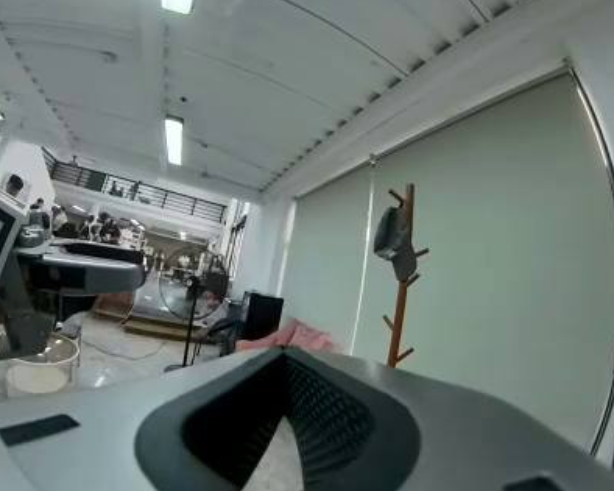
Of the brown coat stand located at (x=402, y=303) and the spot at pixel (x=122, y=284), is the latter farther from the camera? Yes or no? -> No
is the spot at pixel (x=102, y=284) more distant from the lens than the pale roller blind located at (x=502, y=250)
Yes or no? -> No
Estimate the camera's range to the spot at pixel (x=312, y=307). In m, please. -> Looks like 2.692 m.
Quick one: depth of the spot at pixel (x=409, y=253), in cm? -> Depth: 84.0 cm.
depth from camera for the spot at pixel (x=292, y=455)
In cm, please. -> Estimated at 139.8 cm.
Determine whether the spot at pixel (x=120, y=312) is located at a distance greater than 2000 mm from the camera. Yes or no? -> Yes
